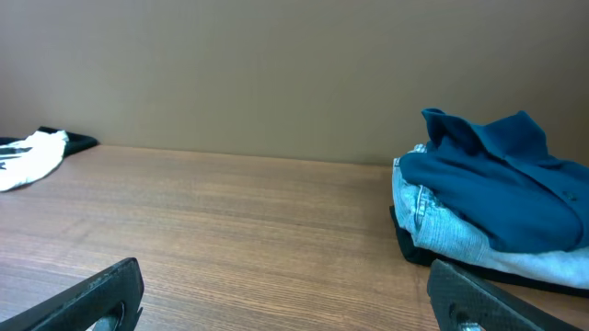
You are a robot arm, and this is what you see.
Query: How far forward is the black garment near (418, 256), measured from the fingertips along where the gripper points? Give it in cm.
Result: 20.5 cm
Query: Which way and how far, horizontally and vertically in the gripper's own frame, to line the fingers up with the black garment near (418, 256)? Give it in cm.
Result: 14.9 cm right, then 17.4 cm down
